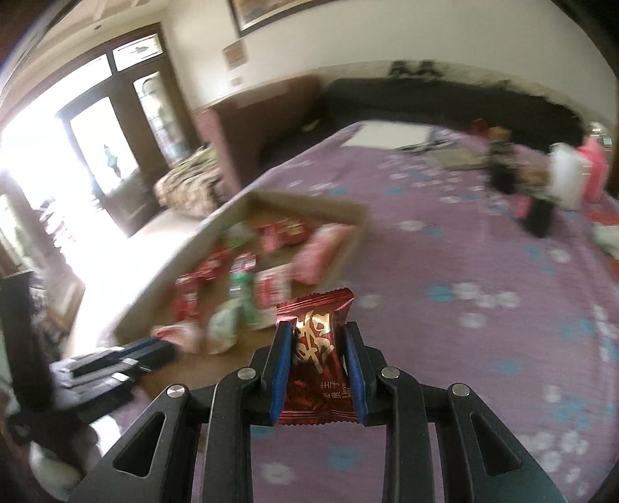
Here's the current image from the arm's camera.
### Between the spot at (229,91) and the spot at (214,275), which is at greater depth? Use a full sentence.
Depth comparison of the spot at (229,91) and the spot at (214,275): the farther is the spot at (229,91).

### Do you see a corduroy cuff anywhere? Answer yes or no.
No.

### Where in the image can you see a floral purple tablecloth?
(484,329)

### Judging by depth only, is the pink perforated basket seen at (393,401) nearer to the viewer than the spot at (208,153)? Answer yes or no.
I can't tell, because I don't see any pink perforated basket.

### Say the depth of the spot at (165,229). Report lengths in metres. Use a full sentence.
As far as I can tell, the spot at (165,229) is 2.071m from the camera.

